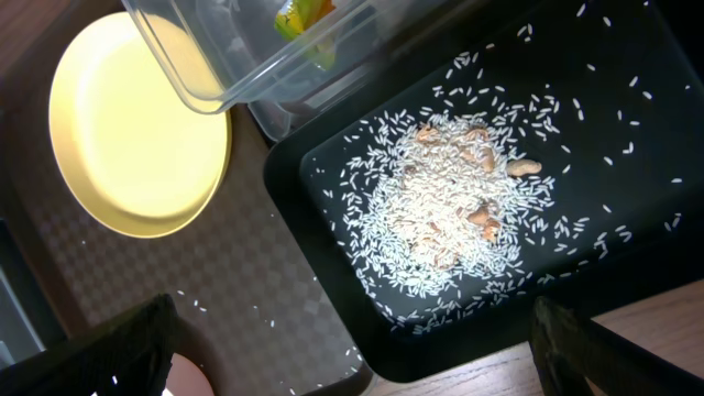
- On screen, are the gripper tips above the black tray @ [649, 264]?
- No.
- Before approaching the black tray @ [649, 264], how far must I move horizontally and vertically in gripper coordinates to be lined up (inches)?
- It's 7.2 inches right and 2.2 inches down.
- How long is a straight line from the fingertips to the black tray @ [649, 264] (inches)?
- The gap is 8.7 inches.
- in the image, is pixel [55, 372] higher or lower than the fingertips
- In the image, pixel [55, 372] appears lower than the fingertips.
